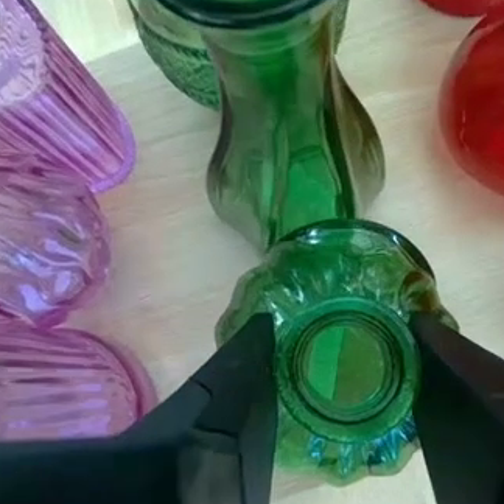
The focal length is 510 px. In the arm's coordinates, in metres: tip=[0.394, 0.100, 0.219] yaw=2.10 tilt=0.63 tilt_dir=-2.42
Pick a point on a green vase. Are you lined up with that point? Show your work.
Green vase: pixel (344, 367)
Going straight down, the gripper lands at: (334, 342)
Error right in the picture ≈ 0.002 m
Error up in the picture ≈ -0.006 m
Picture right, in the arm's axes = (cos(yaw), sin(yaw)) = (cos(2.10), sin(2.10)) = (-0.505, 0.863)
Picture up, in the arm's axes = (-sin(yaw), cos(yaw)) = (-0.863, -0.505)
Move = error right × picture right + error up × picture up = 0.002 × (-0.505, 0.863) + (-0.006) × (-0.863, -0.505) = (0.004, 0.005) m
Goal = tip + move = (0.394, 0.100) + (0.004, 0.005) = (0.398, 0.105) m
Length of the move = √(0.004² + 0.005²) = 0.006 m
Lined up (within 0.02 m)? 0.006 < 0.02, so yes
